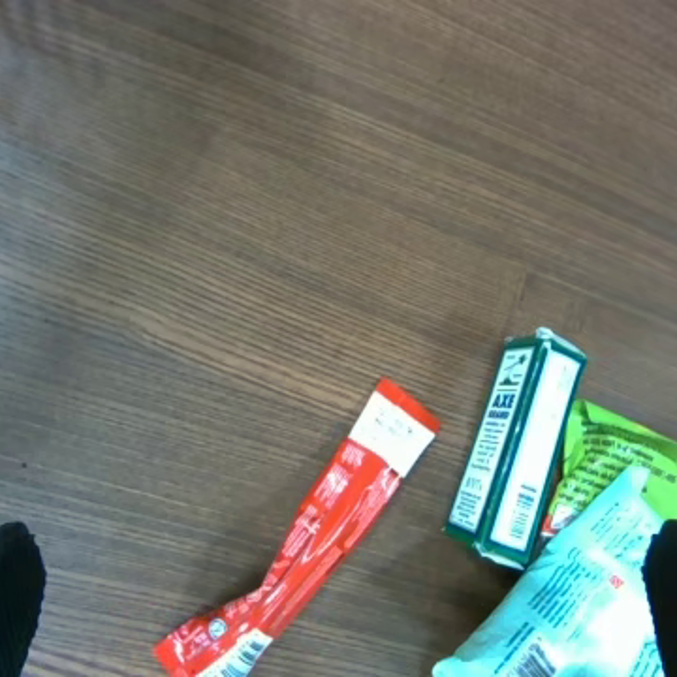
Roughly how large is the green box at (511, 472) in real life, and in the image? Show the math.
True size ≈ 9.8 cm
Endpoints: (484, 556), (557, 334)
Size in the image = √((557 - 484)² + (556 - 334)²) = 234 px
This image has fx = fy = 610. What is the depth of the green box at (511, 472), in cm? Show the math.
Depth = focal length × true size / size in the image = 610 × 9.8 / 234 = 25.5 cm
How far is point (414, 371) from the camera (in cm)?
28.2
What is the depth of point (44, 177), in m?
0.248
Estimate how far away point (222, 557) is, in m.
0.250
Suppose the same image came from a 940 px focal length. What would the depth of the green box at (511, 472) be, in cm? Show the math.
Depth = focal length × true size / size in the image = 940 × 9.8 / 234 = 39.4 cm
